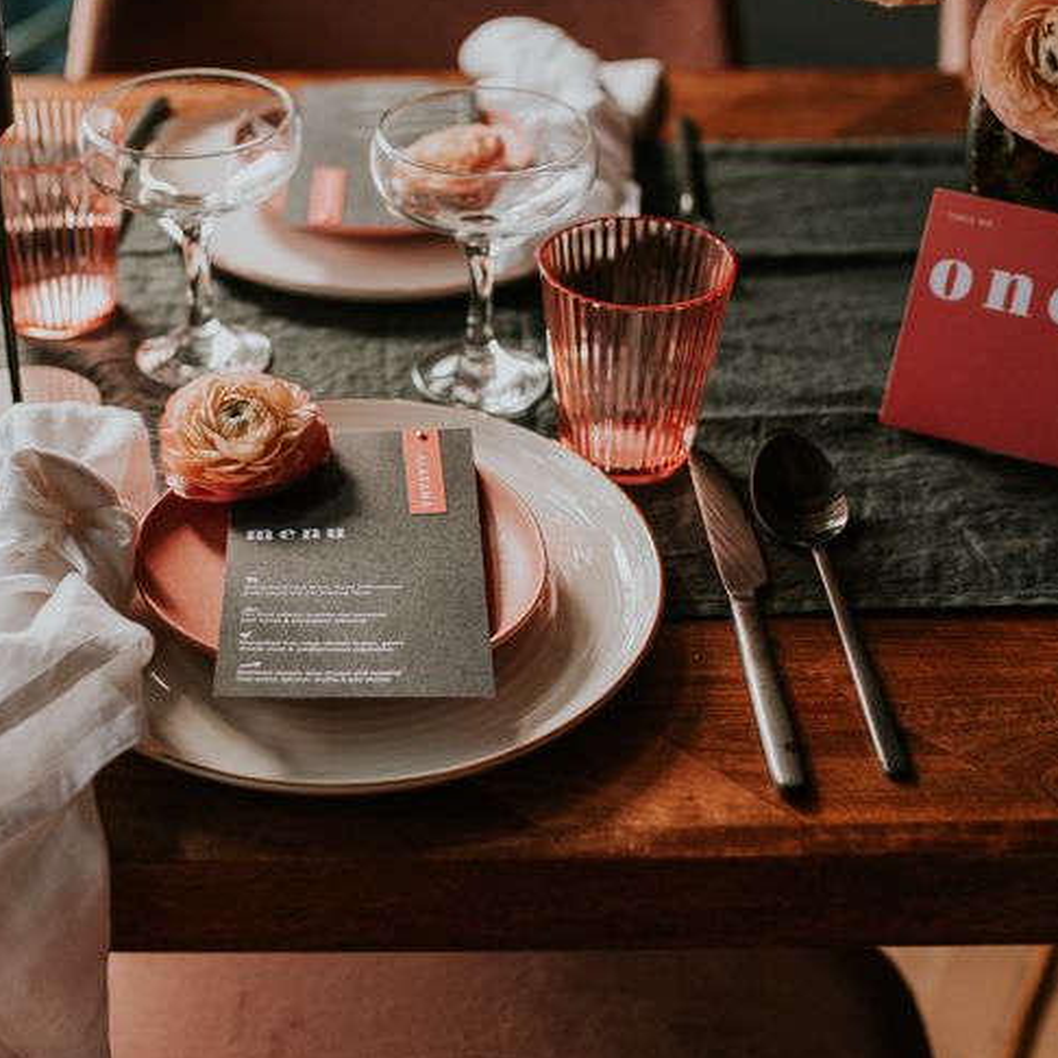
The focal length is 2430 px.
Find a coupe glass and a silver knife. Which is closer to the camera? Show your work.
Coupe glass: at (484, 214), depth ≈ 125.3 cm
Silver knife: at (745, 612), depth ≈ 111.6 cm
Depths: 111.6 < 125.3
Answer: silver knife
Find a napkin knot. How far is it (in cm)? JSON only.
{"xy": [31, 765], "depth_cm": 98.5}
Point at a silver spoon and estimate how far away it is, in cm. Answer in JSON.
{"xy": [815, 523], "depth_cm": 118.0}
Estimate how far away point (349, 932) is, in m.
1.033
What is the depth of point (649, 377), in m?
1.177
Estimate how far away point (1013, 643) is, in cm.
112.3
